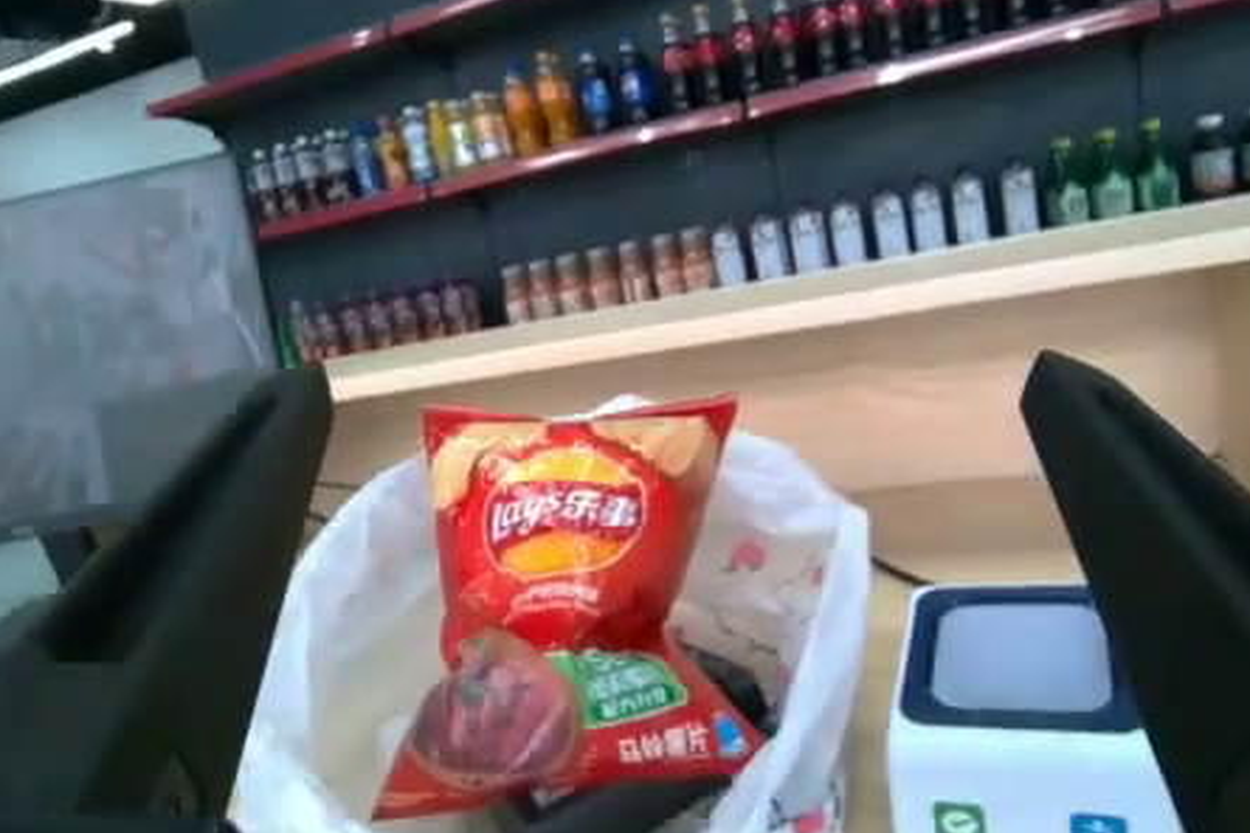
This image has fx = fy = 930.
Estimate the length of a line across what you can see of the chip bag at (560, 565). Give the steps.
Actual size ≈ 15.8 cm
Edges: (555, 424), (569, 789)
Size in the image = √((569 - 555)² + (789 - 424)²) = 365 px
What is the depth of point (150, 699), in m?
0.074
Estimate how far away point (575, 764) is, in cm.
35.2
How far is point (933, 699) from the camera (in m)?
0.343
